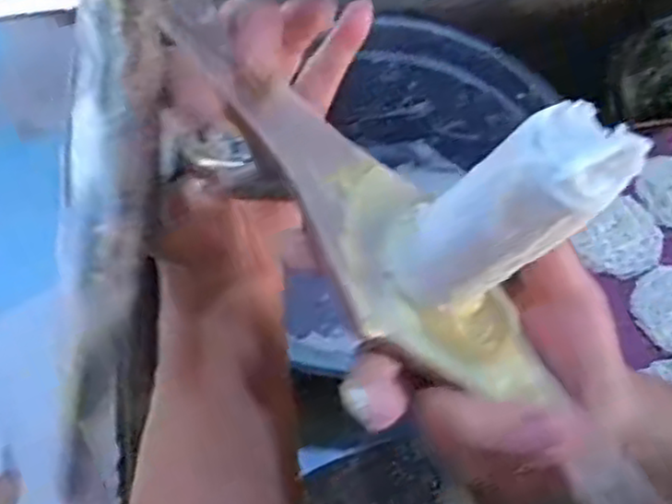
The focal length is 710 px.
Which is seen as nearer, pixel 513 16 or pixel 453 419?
pixel 453 419

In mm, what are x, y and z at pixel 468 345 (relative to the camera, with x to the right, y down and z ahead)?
(47, 33, 245)

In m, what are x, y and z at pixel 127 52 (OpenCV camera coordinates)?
(-0.062, -0.060, 0.220)

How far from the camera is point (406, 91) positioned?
2.741 feet

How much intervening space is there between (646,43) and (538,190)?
0.783 meters

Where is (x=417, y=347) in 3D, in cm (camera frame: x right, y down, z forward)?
(2.9, 3.3, 24.2)

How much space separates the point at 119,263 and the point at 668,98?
82.4cm

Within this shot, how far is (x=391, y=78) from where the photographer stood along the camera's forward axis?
2.736ft

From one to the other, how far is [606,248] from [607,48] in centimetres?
44.1

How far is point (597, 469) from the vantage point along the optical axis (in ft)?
0.809

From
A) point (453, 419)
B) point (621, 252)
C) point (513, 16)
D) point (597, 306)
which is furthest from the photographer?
point (513, 16)

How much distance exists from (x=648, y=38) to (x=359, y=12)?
688mm

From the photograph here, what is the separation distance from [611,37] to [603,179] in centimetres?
78.5

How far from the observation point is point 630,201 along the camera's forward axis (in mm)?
574

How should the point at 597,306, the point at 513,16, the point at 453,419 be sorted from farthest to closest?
the point at 513,16 → the point at 597,306 → the point at 453,419

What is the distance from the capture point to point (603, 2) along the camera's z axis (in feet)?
2.825

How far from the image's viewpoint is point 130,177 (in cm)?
22.7

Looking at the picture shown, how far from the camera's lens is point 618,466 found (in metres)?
0.251

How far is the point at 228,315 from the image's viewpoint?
328mm

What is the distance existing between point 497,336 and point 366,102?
2.158 feet

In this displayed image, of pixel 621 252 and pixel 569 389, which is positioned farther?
pixel 621 252

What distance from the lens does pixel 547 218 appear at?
0.184 meters
